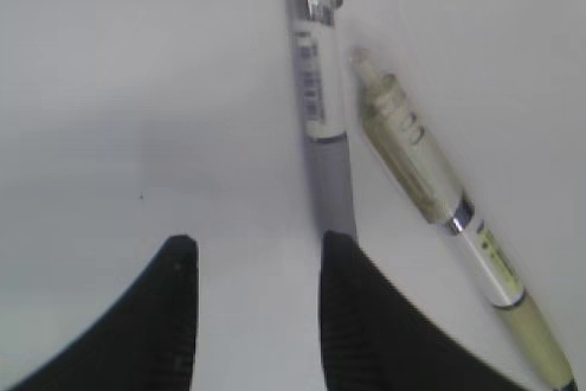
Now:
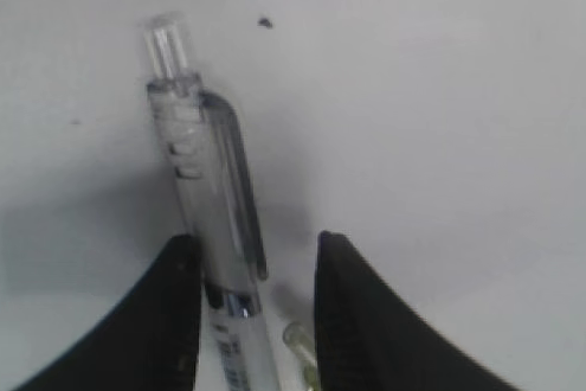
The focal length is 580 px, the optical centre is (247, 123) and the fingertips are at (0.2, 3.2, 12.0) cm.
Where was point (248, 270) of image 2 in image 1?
out of view
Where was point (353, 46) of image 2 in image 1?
out of view
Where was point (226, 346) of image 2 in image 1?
[307, 50]
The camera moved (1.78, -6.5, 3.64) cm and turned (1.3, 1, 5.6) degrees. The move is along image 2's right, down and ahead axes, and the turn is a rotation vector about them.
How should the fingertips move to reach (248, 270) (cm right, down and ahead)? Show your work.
Match in image 1: out of view, so can't triangulate
Depth by eye ≈ 12.2 cm
Right of the camera = (x - centre x) * depth / focal length = (248 - 247) * 12.2 / 580 = 0.0 cm
Down from the camera = (y - centre y) * depth / focal length = (270 - 123) * 12.2 / 580 = 3.1 cm
Offset = (right, down, depth) - fingertips = (0.0, 3.1, 12.2) - (0.2, 3.2, 12.0) = (-0.2, -0.1, 0.2) cm
Would closing now pinch that exact spot? yes
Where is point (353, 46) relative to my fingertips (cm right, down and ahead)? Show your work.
Match in image 1: out of view, so can't triangulate
Depth by eye ≈ 12.0 cm
Right of the camera = (x - centre x) * depth / focal length = (353 - 247) * 12.0 / 580 = 2.2 cm
Down from the camera = (y - centre y) * depth / focal length = (46 - 123) * 12.0 / 580 = -1.6 cm
Offset = (right, down, depth) - fingertips = (2.2, -1.6, 12.0) - (0.2, 3.2, 12.0) = (2.0, -4.8, 0.0) cm
Would closing now pinch that exact spot? no
